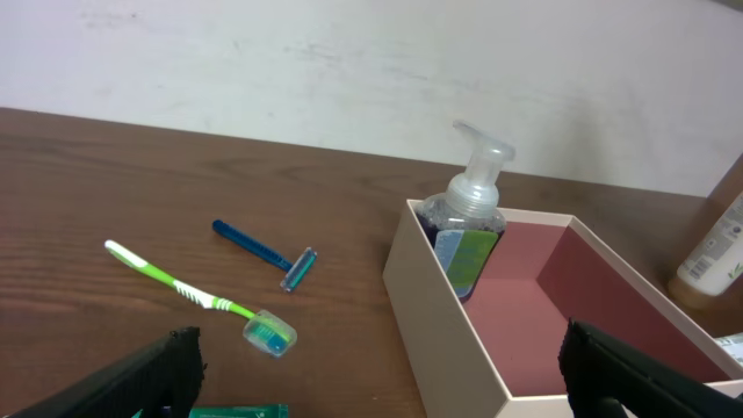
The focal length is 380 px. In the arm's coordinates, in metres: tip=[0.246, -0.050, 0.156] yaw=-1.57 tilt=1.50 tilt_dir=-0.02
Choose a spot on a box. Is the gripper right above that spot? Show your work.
Box: pixel (483, 379)
Where the gripper would land: below the picture
Error right in the picture ≈ 0.090 m
Error up in the picture ≈ 0.072 m
Picture right, in the arm's axes = (cos(yaw), sin(yaw)) = (cos(-1.57), sin(-1.57)) = (0.001, -1.000)
Picture up, in the arm's axes = (-sin(yaw), cos(yaw)) = (1.000, 0.001)
Move = error right · picture right + error up · picture up = 0.090 · (0.001, -1.000) + 0.072 · (1.000, 0.001) = (0.072, -0.090) m
Target = tip + move = (0.246, -0.050) + (0.072, -0.090) = (0.318, -0.140) m
Distance to move = √(0.072² + (-0.090)²) = 0.115 m
Lined up (within 0.02 m)? 0.115 ≥ 0.02, so no
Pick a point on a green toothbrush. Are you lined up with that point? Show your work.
Green toothbrush: pixel (269, 332)
Where the gripper would land: below the picture
Error right in the picture ≈ -0.039 m
Error up in the picture ≈ 0.135 m
Picture right, in the arm's axes = (cos(yaw), sin(yaw)) = (cos(-1.57), sin(-1.57)) = (0.001, -1.000)
Picture up, in the arm's axes = (-sin(yaw), cos(yaw)) = (1.000, 0.001)
Move = error right · picture right + error up · picture up = -0.039 · (0.001, -1.000) + 0.135 · (1.000, 0.001) = (0.135, 0.039) m
Target = tip + move = (0.246, -0.050) + (0.135, 0.039) = (0.381, -0.011) m
Distance to move = √(0.135² + 0.039²) = 0.141 m
Lined up (within 0.02 m)? 0.141 ≥ 0.02, so no
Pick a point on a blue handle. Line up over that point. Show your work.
Blue handle: pixel (223, 228)
Where the gripper would land: below the picture
Error right in the picture ≈ -0.115 m
Error up in the picture ≈ 0.253 m
Picture right, in the arm's axes = (cos(yaw), sin(yaw)) = (cos(-1.57), sin(-1.57)) = (0.001, -1.000)
Picture up, in the arm's axes = (-sin(yaw), cos(yaw)) = (1.000, 0.001)
Move = error right · picture right + error up · picture up = -0.115 · (0.001, -1.000) + 0.253 · (1.000, 0.001) = (0.253, 0.115) m
Target = tip + move = (0.246, -0.050) + (0.253, 0.115) = (0.499, 0.065) m
Distance to move = √(0.253² + 0.115²) = 0.278 m
Lined up before moving (within 0.02 m)? 0.278 ≥ 0.02, so no
